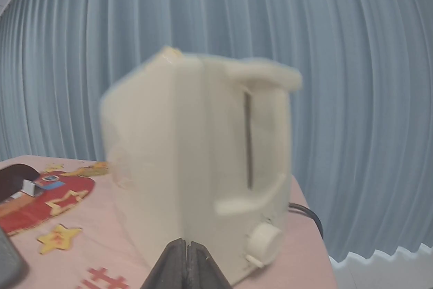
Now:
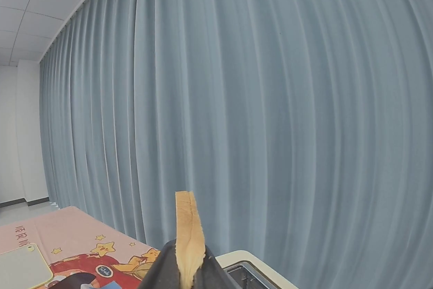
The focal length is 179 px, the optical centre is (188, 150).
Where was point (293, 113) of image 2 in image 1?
[233, 50]
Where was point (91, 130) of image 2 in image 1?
[44, 91]
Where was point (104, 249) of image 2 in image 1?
[53, 168]
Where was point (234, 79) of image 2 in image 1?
[180, 23]
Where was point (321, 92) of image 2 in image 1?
[257, 31]
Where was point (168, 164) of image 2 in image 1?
hidden
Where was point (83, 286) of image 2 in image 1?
[25, 182]
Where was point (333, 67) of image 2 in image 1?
[269, 11]
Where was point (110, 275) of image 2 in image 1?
[55, 179]
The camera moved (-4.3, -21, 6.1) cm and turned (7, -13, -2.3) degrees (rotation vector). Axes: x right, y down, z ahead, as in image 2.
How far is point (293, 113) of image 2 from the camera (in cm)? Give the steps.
Match in image 1: (233, 50)
Lens distortion: too large to triangulate
Depth ≈ 69.1 cm
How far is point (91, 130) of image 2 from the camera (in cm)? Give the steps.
Match in image 1: (44, 91)
Lens distortion: too large to triangulate
Depth ≈ 155.7 cm
